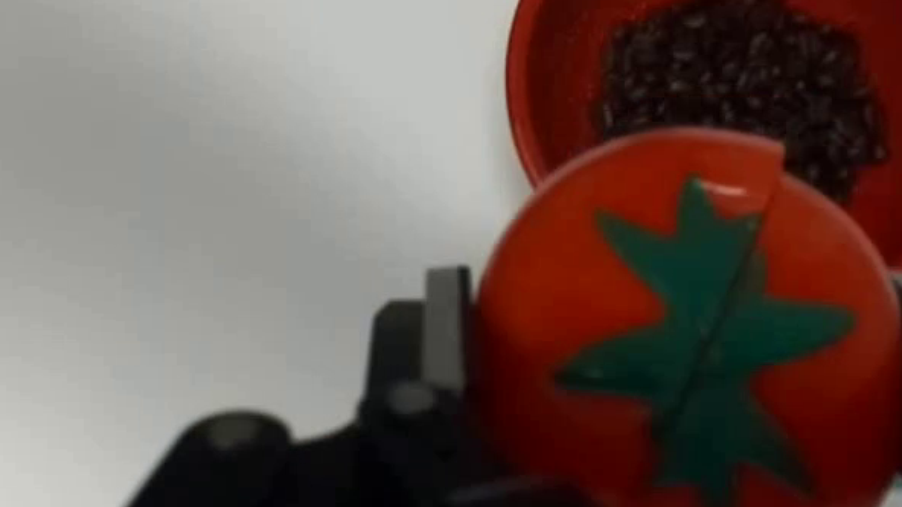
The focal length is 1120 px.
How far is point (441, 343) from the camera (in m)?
0.139
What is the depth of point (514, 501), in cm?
9.9
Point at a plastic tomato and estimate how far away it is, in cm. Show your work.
Pixel: (690, 384)
Edges: (518, 215), (892, 478)
Size in pixels = sqrt((892 - 518)**2 + (478 - 215)**2) = 457 px
True size ~ 6.0 cm
Distance from the camera = focal length * true size / size in pixels = 1120 * 6.0 / 457 = 14.7 cm
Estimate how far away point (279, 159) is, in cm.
43.3
